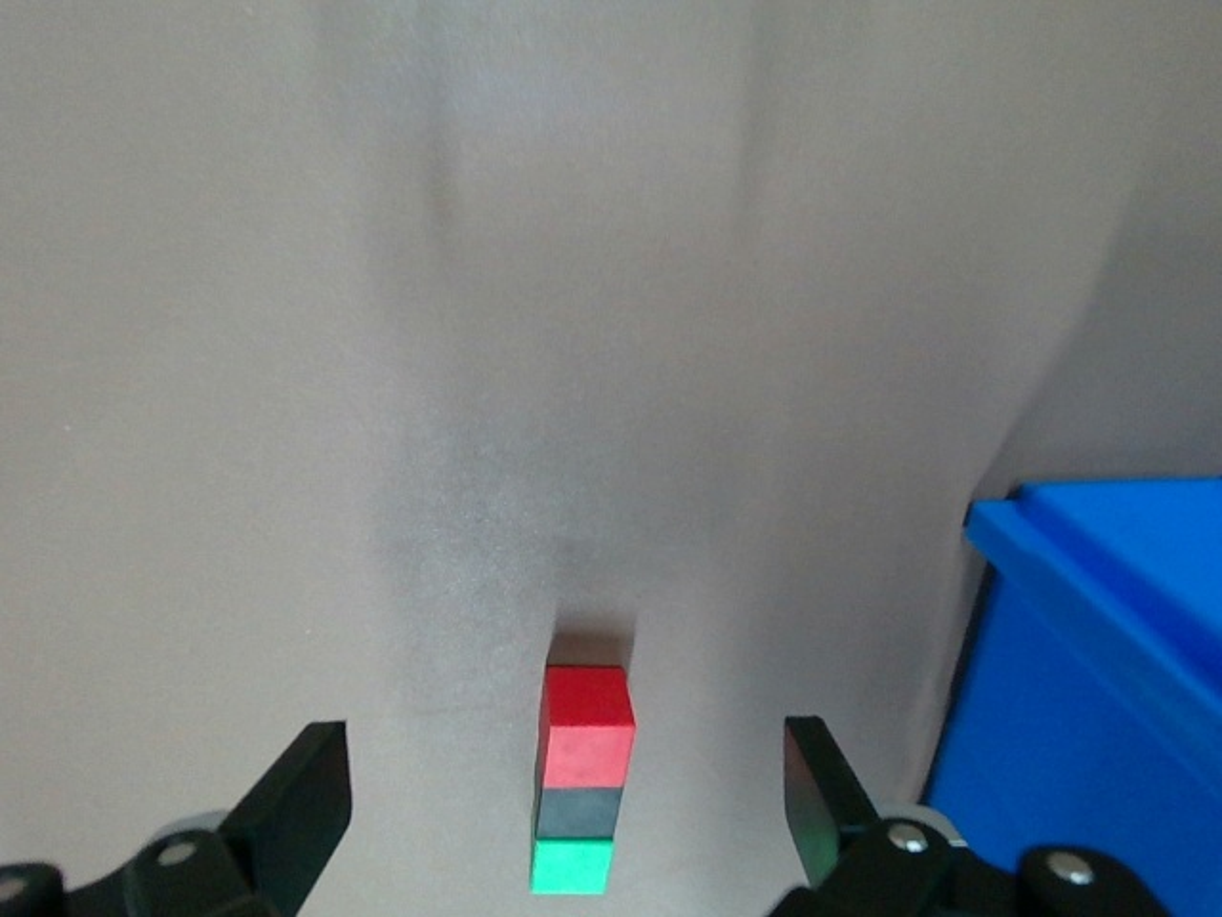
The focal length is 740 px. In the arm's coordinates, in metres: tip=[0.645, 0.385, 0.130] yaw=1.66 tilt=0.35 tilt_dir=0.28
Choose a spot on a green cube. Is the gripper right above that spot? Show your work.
Green cube: at (569, 868)
Going straight down, the gripper lands at: (558, 464)
Error right in the picture ≈ -0.003 m
Error up in the picture ≈ -0.180 m
Picture right, in the arm's axes = (cos(yaw), sin(yaw)) = (cos(1.66), sin(1.66)) = (-0.089, 0.996)
Picture up, in the arm's axes = (-sin(yaw), cos(yaw)) = (-0.996, -0.089)
Move = error right · picture right + error up · picture up = -0.003 · (-0.089, 0.996) + (-0.180) · (-0.996, -0.089) = (0.180, 0.013) m
Goal = tip + move = (0.645, 0.385) + (0.180, 0.013) = (0.825, 0.398) m
Length of the move = √(0.180² + 0.013²) = 0.180 m
Lined up (within 0.02 m)? 0.180 ≥ 0.02, so no
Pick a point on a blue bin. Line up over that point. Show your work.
Blue bin: at (1083, 730)
Going straight down, the gripper lands at: (558, 464)
Error right in the picture ≈ 0.181 m
Error up in the picture ≈ -0.075 m
Picture right, in the arm's axes = (cos(yaw), sin(yaw)) = (cos(1.66), sin(1.66)) = (-0.089, 0.996)
Picture up, in the arm's axes = (-sin(yaw), cos(yaw)) = (-0.996, -0.089)
Move = error right · picture right + error up · picture up = 0.181 · (-0.089, 0.996) + (-0.075) · (-0.996, -0.089) = (0.059, 0.187) m
Goal = tip + move = (0.645, 0.385) + (0.059, 0.187) = (0.704, 0.572) m
Length of the move = √(0.059² + 0.187²) = 0.196 m
Already lined up (within 0.02 m)? 0.196 ≥ 0.02, so no
